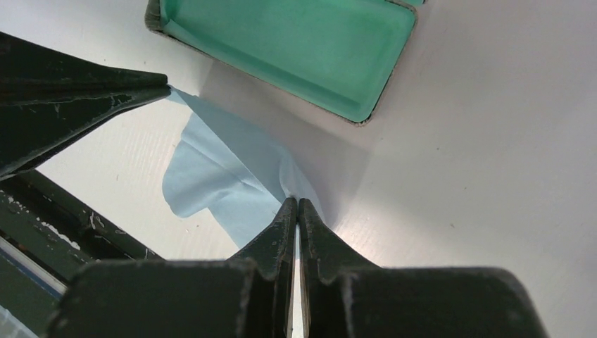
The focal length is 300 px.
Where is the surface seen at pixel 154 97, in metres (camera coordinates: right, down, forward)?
(-0.072, -0.035, 0.149)

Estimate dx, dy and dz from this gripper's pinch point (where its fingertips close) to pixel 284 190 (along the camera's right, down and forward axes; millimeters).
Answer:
(-8, -4, 32)

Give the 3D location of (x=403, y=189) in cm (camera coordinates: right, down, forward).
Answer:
(6.2, 1.2, 18.3)

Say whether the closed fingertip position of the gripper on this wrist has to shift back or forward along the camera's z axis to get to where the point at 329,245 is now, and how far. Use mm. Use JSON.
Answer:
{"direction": "back", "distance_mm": 62}

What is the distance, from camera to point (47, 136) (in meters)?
0.099

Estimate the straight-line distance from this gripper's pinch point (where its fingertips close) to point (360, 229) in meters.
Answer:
0.064

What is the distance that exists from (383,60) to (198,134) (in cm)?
13.2

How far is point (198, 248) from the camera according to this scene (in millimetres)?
234

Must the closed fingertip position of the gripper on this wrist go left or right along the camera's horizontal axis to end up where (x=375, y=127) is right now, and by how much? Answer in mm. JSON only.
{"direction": "right", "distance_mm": 47}

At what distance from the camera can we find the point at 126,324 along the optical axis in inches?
1.17

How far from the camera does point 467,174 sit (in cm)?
17.2

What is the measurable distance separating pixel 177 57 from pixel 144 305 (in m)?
0.217

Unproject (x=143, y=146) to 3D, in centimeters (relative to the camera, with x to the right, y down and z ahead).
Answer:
(-12.2, -1.8, 23.3)

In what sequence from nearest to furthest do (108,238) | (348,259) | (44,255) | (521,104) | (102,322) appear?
(102,322) < (348,259) < (521,104) < (108,238) < (44,255)

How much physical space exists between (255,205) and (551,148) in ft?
0.573

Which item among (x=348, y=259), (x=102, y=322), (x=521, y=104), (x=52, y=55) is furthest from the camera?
(x=521, y=104)

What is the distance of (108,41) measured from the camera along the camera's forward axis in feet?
0.747

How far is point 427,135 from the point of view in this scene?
0.572ft

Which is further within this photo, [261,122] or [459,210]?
[261,122]

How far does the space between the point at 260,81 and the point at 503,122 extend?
145mm

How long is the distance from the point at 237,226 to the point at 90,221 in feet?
0.488

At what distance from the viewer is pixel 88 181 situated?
256mm

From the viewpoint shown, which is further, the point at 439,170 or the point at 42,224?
the point at 42,224

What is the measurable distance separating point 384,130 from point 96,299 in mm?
170

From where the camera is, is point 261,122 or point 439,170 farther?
point 261,122

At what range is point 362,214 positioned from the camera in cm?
19.3

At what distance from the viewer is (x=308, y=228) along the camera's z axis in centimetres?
10.1
